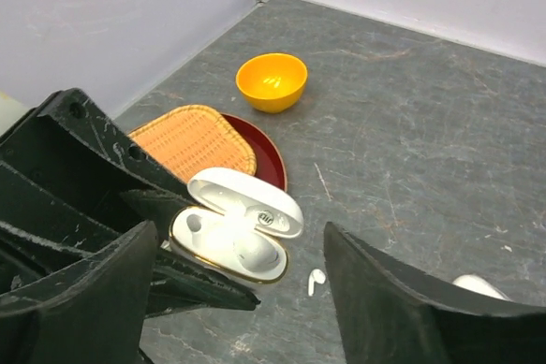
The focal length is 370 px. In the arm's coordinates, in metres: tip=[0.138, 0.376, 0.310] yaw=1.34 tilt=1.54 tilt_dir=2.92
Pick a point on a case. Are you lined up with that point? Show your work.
Case: pixel (230, 236)
Spot straight below the gripper: (242, 237)
Error right in the image ≈ -0.005 m
Error up in the image ≈ 0.000 m
Image right, in the arm's axes = (cos(yaw), sin(yaw)) = (cos(1.34), sin(1.34)) = (0.229, 0.973)
Image up, in the arm's axes = (-sin(yaw), cos(yaw)) = (-0.973, 0.229)
Move = error right × image right + error up × image up = -0.005 × (0.229, 0.973) + 0.000 × (-0.973, 0.229) = (-0.001, -0.005) m
Target = tip + move = (0.138, 0.376) + (-0.001, -0.005) = (0.137, 0.371) m
Distance to move = √((-0.001)² + (-0.005)²) = 0.005 m
Lined up (within 0.02 m)? 0.005 < 0.02, so yes
